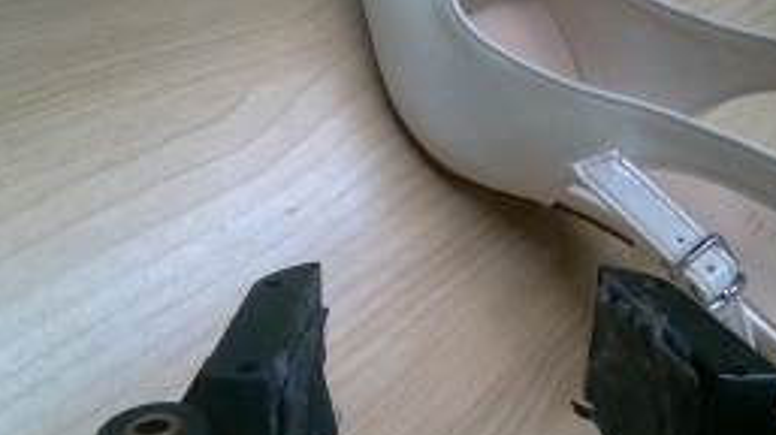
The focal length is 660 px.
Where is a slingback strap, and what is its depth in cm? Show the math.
Position in the image: (695, 255)
Endpoints: (598, 158), (741, 301)
Size in pixels = √((741 − 598)² + (301 − 158)²) = 202 px
Actual size ≈ 4.4 cm
Depth = focal length × actual size / size in pixels = 660 × 4.4 / 202 = 14.4 cm
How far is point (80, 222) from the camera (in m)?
0.156
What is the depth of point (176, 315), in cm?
15.8
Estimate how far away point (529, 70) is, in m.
0.162
